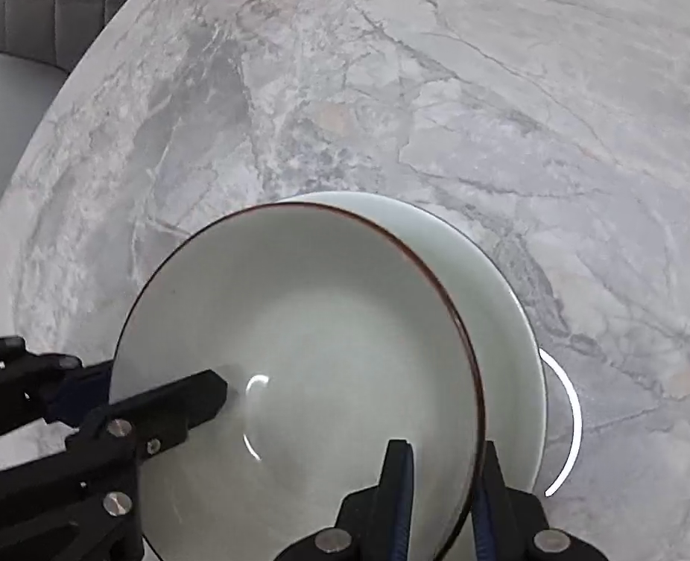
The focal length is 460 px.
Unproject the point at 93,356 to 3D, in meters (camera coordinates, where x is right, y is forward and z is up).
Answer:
(-0.167, 0.264, -0.043)

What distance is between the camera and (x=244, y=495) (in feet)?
0.503

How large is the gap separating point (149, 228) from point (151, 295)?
15.0 centimetres

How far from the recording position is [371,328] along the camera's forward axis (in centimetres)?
15.3

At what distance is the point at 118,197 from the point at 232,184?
0.099 m

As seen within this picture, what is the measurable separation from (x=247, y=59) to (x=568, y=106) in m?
0.221

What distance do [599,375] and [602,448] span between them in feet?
0.112

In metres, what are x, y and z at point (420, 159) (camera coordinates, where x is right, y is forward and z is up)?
(0.038, 0.237, 0.065)

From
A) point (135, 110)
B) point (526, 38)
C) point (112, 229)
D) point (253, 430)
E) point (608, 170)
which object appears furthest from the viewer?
point (135, 110)

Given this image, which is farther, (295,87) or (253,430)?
(295,87)

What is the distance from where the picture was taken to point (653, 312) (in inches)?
7.06

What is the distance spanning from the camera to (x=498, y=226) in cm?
21.3

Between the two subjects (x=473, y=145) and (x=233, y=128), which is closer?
(x=473, y=145)

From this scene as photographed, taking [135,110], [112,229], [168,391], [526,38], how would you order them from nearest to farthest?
[168,391] < [526,38] < [112,229] < [135,110]

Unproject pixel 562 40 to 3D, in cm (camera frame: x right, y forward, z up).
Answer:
(12.8, 24.1, 16.0)

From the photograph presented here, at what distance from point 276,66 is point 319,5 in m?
0.067

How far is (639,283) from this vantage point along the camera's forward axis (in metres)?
0.185

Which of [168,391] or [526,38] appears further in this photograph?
[526,38]

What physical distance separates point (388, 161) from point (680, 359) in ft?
0.592

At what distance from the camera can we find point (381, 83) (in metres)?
0.261

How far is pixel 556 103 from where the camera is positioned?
8.93 inches

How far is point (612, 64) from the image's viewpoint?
0.742 ft

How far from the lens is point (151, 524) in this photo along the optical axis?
5.14 inches
